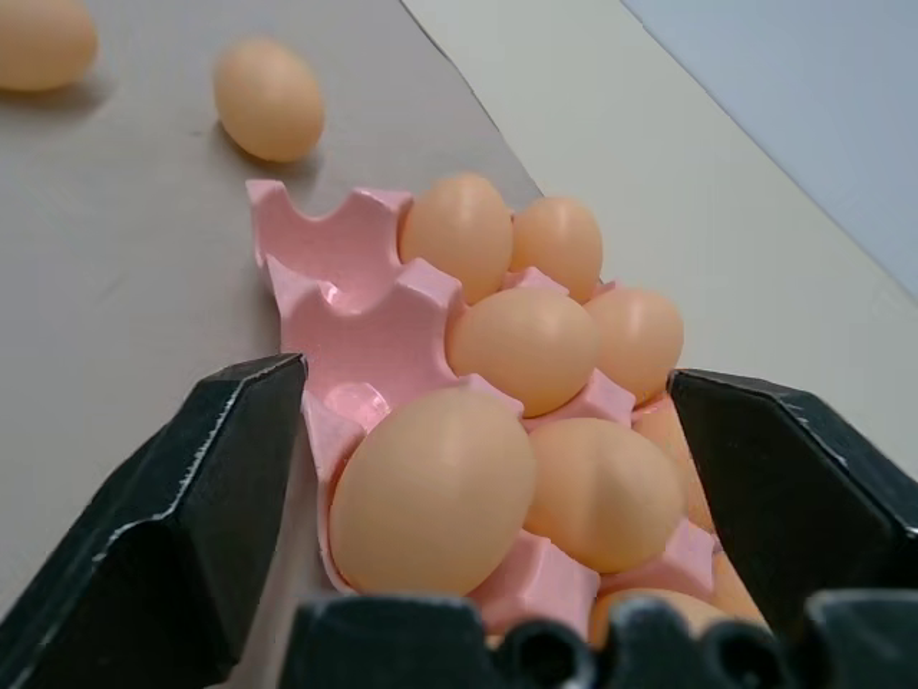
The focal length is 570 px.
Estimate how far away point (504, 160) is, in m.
0.31
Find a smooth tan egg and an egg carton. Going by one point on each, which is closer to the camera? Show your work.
Smooth tan egg: at (432, 498), depth ≈ 11.1 cm
Egg carton: at (367, 316), depth ≈ 16.7 cm
Depths: 11.1 < 16.7
Closer: smooth tan egg
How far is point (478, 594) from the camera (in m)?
0.12
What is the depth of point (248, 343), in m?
0.17
